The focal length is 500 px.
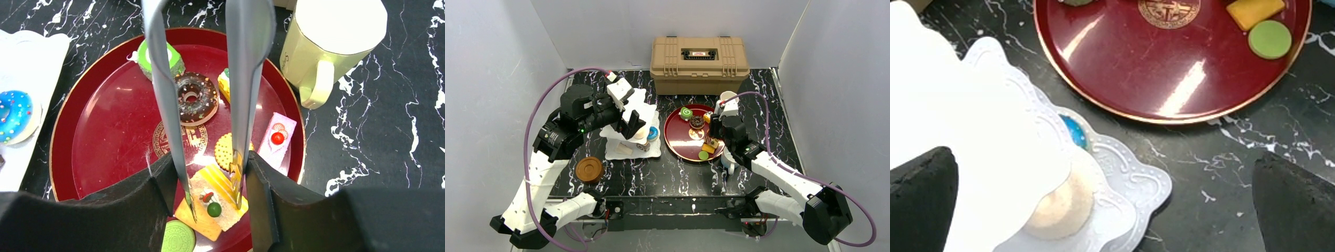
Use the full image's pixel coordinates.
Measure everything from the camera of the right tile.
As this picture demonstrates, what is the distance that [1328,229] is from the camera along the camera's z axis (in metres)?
0.10

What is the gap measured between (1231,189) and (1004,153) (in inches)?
11.85

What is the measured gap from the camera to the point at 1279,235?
126mm

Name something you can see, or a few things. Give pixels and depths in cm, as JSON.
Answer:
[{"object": "white stand", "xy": [909, 92], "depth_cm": 27.3}]

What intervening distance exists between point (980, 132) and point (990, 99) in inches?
0.73

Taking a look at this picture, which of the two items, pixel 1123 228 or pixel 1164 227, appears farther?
pixel 1164 227

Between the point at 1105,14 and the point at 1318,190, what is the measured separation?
476 mm

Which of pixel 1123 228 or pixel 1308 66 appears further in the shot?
pixel 1308 66

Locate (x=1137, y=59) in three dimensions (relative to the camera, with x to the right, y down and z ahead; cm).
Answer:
(2.8, -7.3, 54.1)

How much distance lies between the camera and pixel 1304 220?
110 millimetres

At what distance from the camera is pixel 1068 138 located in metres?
0.38

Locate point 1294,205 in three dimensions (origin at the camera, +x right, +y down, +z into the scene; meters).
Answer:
(0.042, 0.018, 0.116)

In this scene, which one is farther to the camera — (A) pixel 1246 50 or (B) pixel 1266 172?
(A) pixel 1246 50

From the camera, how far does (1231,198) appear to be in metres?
0.50

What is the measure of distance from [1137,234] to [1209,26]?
0.24 meters

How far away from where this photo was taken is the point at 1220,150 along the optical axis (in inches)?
20.16

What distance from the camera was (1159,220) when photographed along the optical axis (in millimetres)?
498

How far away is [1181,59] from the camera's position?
53.7cm
